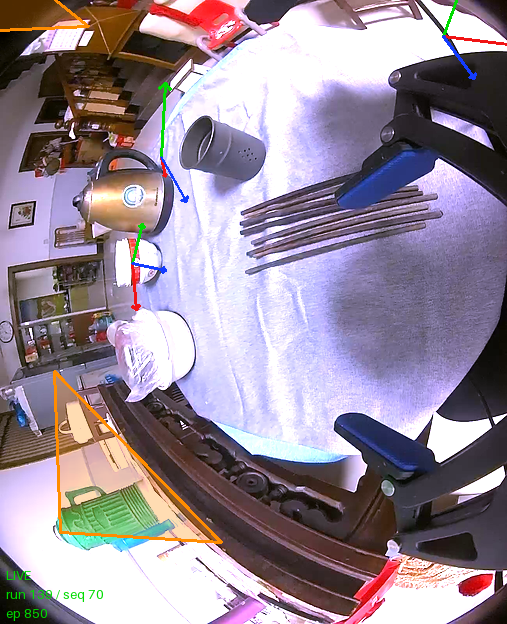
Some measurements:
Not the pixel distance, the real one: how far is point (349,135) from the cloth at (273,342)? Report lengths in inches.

Straight line: 11.8 in.

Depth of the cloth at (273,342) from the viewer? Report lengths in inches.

13.6 in from the camera.

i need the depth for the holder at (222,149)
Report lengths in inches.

Depth: 9.8 in.

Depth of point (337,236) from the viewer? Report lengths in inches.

10.2 in.

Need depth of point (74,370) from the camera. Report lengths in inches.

Looks like 78.6 in.

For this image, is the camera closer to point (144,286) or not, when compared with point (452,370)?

No.

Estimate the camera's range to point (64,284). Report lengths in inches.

137.3 in or so.

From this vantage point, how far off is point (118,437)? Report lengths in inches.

Looks like 22.8 in.

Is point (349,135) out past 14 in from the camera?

No.

